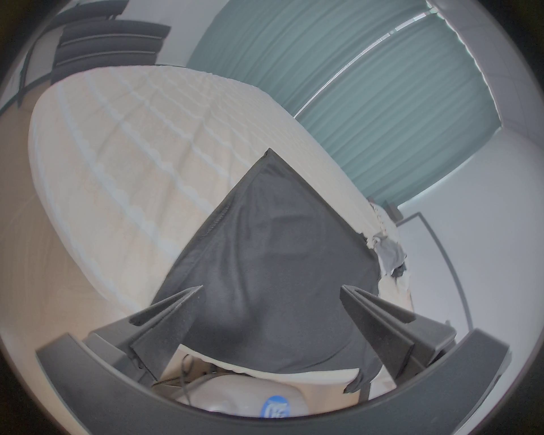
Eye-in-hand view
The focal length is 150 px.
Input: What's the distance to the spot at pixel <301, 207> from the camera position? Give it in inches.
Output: Approx. 13.8in
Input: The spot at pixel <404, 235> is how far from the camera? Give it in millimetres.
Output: Approx. 1267mm
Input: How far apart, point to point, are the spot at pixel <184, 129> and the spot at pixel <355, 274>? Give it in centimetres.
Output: Approx. 53.8cm
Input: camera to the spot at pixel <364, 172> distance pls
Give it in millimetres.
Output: Approx. 1537mm
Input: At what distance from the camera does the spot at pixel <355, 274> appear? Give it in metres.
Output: Approx. 0.370m
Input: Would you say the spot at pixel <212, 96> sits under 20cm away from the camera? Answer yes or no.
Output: No
